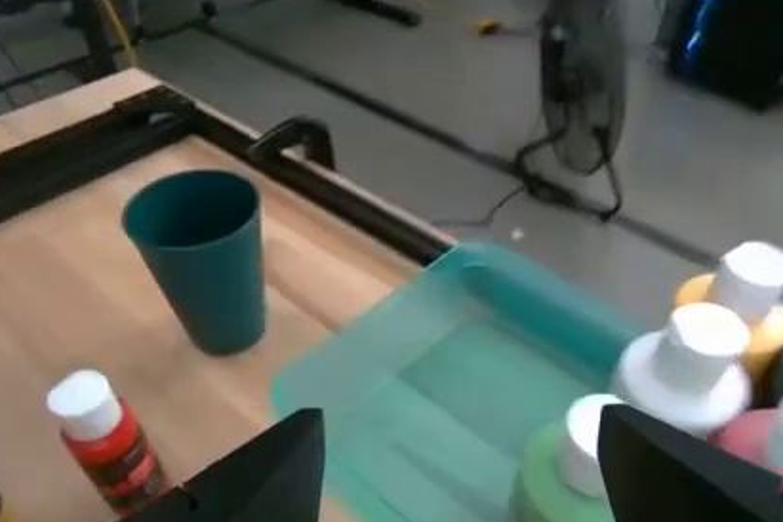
Prompt: In this gripper-camera view, which is farther from the fingertips: the dark green cup or the red bottle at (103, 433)? Return JSON.
Response: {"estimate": "dark green cup"}

Prompt: In this photo, would you say the dark green cup is down or up from the green tray at (463, 362)? Return JSON.
Response: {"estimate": "up"}

Prompt: Left or right: which way does the green tray at (463, 362) travel to reach the red bottle in this shot? Return JSON.
Response: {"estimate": "left"}

